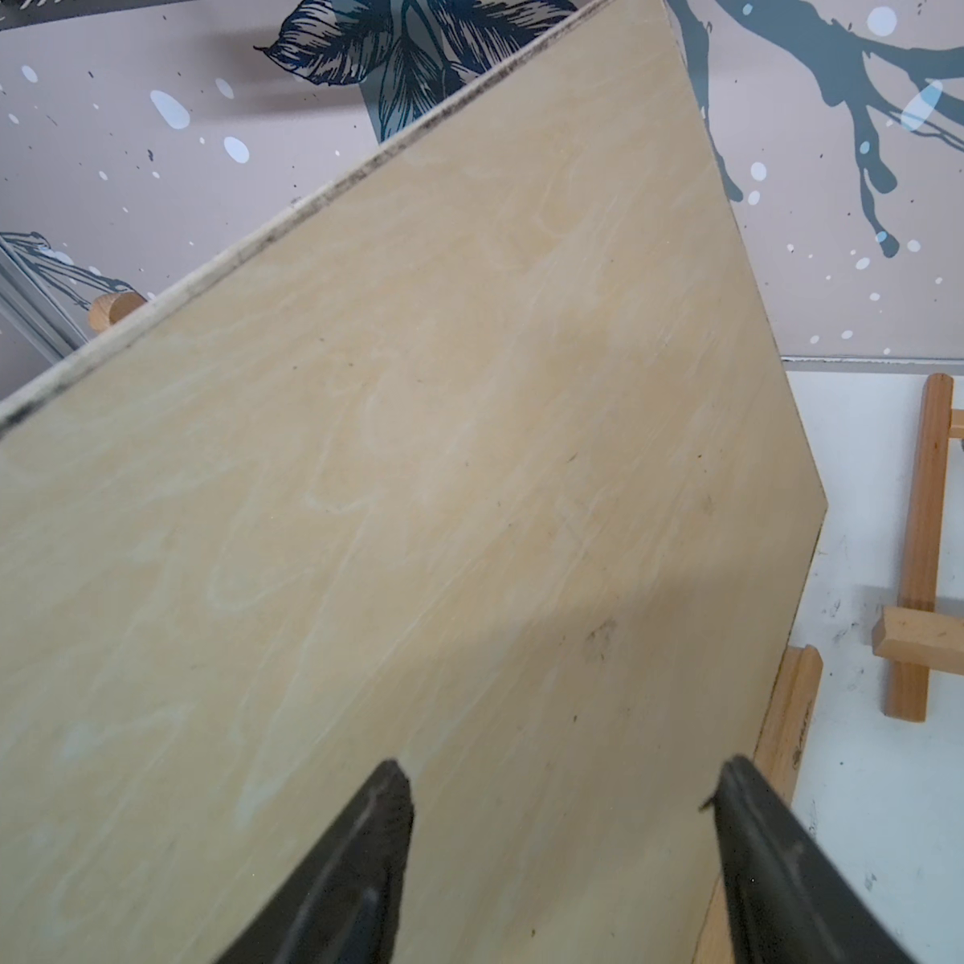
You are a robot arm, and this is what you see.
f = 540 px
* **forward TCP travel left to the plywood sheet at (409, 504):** 5.5 centimeters.
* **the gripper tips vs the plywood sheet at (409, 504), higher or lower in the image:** Lower.
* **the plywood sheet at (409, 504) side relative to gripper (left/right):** Left.
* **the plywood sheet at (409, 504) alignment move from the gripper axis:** Left by 3.9 centimeters, up by 2.2 centimeters.
